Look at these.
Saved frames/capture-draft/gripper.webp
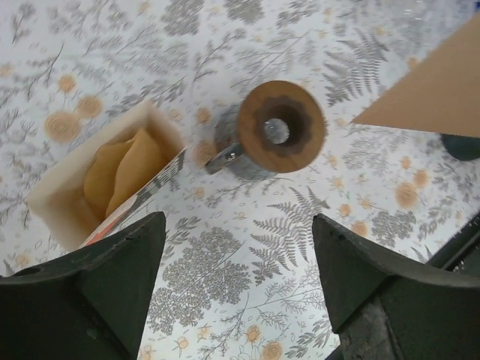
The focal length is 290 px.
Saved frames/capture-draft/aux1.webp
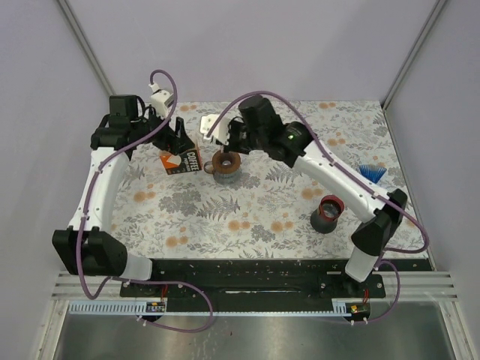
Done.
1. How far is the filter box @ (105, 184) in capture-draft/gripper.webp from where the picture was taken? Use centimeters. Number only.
30.3
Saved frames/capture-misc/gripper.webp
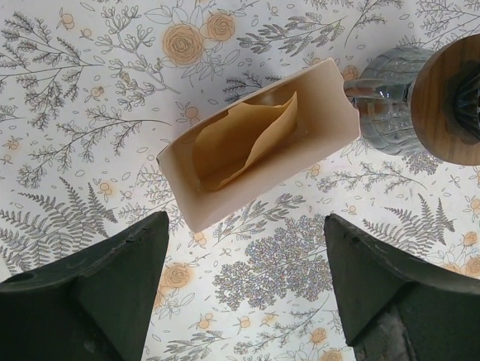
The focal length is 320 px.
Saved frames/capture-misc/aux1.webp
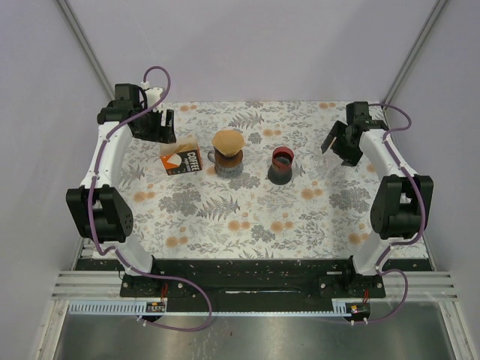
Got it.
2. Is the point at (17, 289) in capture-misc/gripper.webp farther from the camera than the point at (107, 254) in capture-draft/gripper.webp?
nope
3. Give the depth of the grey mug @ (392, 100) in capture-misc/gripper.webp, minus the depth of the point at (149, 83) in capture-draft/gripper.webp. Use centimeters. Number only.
-12.3
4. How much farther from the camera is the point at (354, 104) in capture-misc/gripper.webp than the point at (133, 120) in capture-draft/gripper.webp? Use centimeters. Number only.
5.4
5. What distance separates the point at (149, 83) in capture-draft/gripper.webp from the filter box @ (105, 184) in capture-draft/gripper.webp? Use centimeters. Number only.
15.9
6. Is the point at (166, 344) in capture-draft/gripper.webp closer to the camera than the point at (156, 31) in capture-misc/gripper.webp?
nope
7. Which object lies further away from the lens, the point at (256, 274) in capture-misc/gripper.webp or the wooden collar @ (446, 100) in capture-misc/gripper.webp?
point at (256, 274) in capture-misc/gripper.webp
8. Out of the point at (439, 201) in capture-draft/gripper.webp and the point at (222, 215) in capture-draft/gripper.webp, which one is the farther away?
point at (439, 201) in capture-draft/gripper.webp
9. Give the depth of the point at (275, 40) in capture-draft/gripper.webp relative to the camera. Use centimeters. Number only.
43.6
